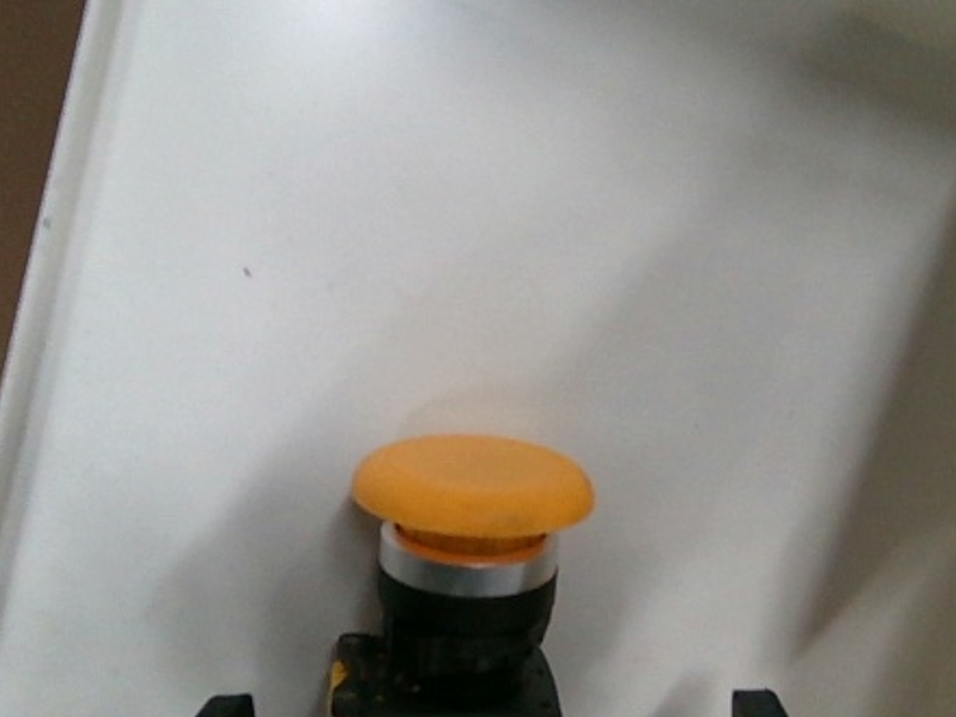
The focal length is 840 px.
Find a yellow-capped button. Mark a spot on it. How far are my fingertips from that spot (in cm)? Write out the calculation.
Where the fingertips would meet: pixel (493, 709), depth: about 16.4 cm
Yellow-capped button: pixel (479, 496), depth: about 11.8 cm
Ahead = object depth - fingertip depth = 11.8 - 16.4 = -4.6 cm
Right of the fingertips: about 0.1 cm
Down from the fingertips: about -4.7 cm
Distance = sqrt(ahead^2 + right^2 + down^2) = sqrt((-4.6)^2 + 0.1^2 + (-4.7)^2) = 6.6 cm
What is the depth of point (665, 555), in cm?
16.5
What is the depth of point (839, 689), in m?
0.176
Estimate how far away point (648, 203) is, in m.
0.151
